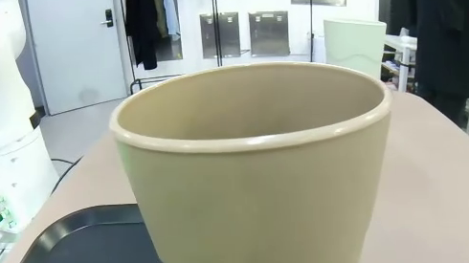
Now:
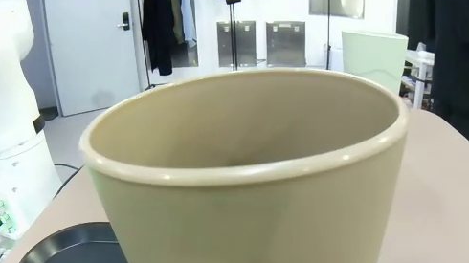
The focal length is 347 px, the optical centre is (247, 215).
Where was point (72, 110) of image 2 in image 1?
[58, 109]
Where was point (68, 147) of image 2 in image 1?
[58, 145]
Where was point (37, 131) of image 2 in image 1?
[34, 127]
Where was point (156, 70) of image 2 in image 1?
[141, 65]
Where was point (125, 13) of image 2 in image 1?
[108, 10]
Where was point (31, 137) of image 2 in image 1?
[28, 132]
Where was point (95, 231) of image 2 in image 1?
[102, 215]
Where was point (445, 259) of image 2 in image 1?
[428, 225]
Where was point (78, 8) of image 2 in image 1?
[61, 6]
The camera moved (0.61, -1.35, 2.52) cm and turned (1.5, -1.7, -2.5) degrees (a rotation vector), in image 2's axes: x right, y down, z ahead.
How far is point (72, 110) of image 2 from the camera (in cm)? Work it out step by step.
Same point in image 1: (58, 109)
Lens distortion: too large to triangulate
Depth by eye ≈ 368.1 cm
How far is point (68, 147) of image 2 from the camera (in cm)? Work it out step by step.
Same point in image 1: (58, 145)
Lens distortion: too large to triangulate
Depth by eye ≈ 271.5 cm
